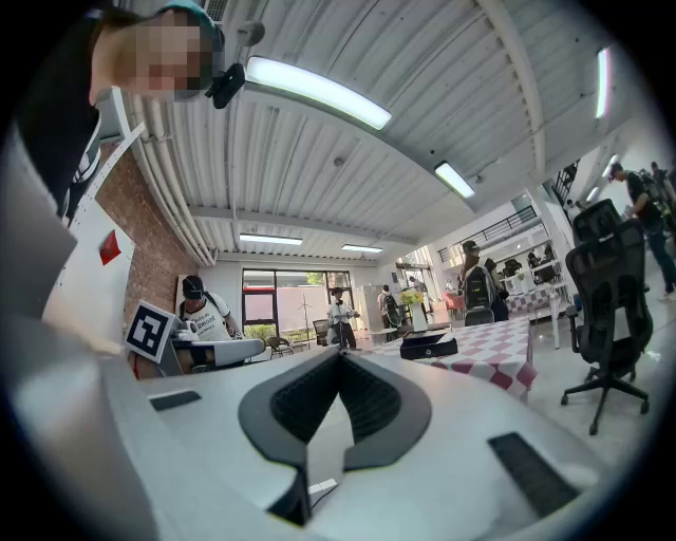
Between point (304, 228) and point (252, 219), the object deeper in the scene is point (304, 228).
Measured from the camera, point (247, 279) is 4.35m away.
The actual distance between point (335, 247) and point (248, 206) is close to 2.67m.
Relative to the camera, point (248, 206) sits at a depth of 2.47m.
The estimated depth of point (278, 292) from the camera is 4.59m.
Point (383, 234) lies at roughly 4.12m from the camera.
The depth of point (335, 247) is 4.64m.
